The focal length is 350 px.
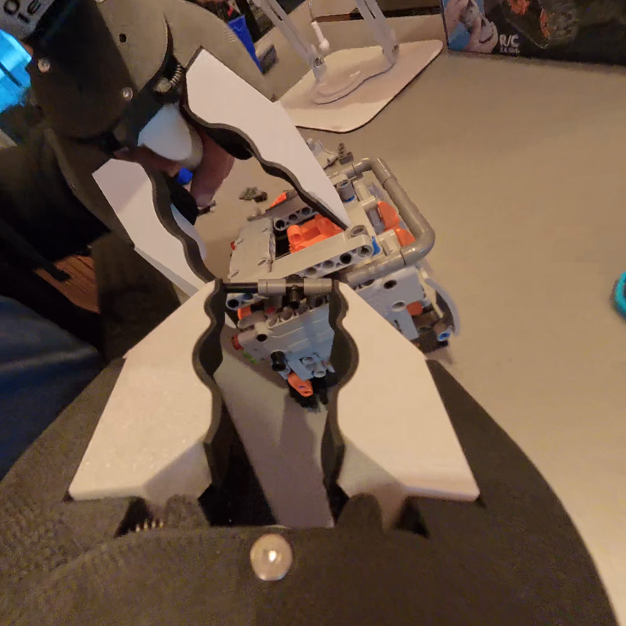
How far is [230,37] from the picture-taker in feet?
0.498

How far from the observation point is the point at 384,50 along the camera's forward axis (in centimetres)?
43.6

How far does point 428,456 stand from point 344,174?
16.4cm

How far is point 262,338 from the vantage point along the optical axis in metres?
0.170

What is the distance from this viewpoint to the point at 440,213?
297 mm

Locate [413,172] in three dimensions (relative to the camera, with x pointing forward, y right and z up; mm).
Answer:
(339, 90, 131)

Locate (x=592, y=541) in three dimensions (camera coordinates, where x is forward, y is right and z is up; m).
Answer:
(0.160, 0.116, -0.096)

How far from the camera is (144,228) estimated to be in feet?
0.534

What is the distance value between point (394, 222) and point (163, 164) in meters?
0.132

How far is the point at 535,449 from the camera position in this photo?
0.185 metres

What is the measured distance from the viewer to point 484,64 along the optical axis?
388mm

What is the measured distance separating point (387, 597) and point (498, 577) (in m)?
0.019

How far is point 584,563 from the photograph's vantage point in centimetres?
5.7

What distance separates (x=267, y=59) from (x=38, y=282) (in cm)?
60.9

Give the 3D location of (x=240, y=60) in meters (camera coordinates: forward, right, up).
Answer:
(0.153, -0.033, 0.112)

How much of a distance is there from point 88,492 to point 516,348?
0.222 meters

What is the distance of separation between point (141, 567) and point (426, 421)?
0.192 ft

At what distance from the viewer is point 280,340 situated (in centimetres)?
17.1
